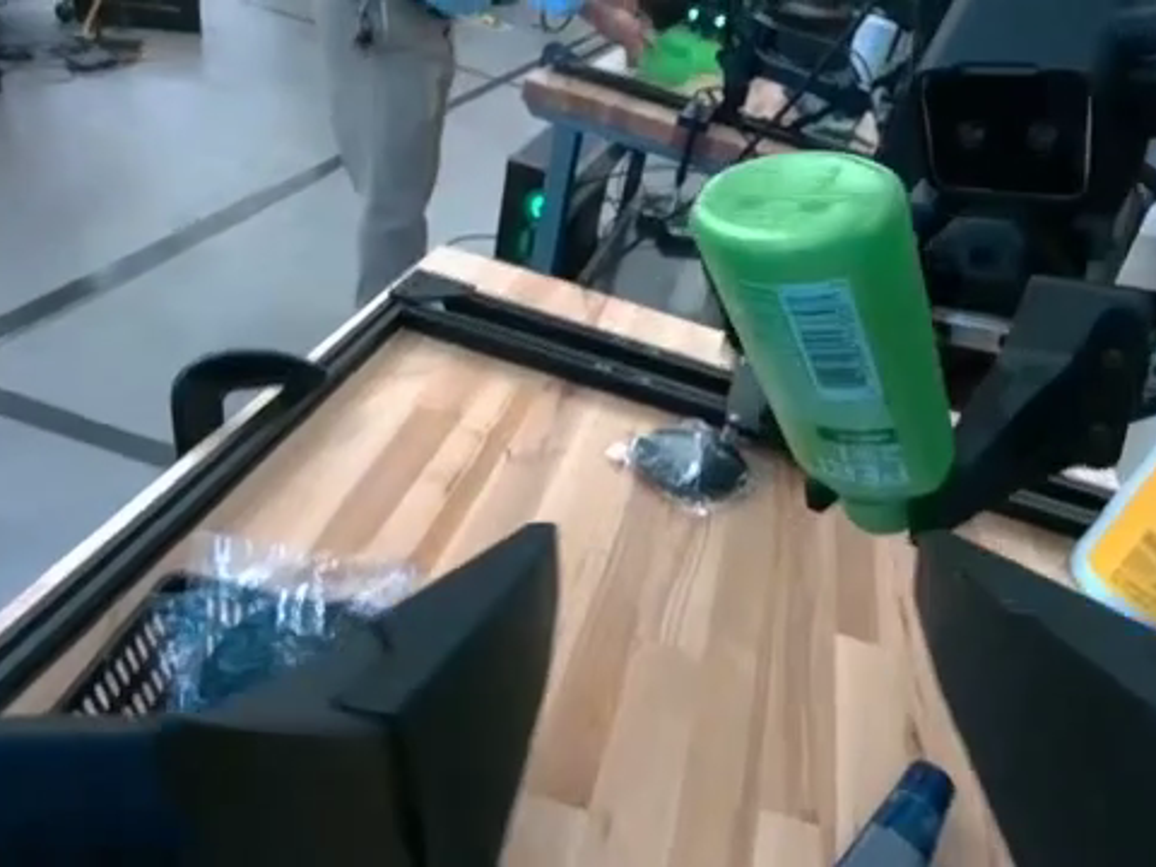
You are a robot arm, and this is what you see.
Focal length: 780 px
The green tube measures three centimetres across.
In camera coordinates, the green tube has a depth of twelve centimetres.
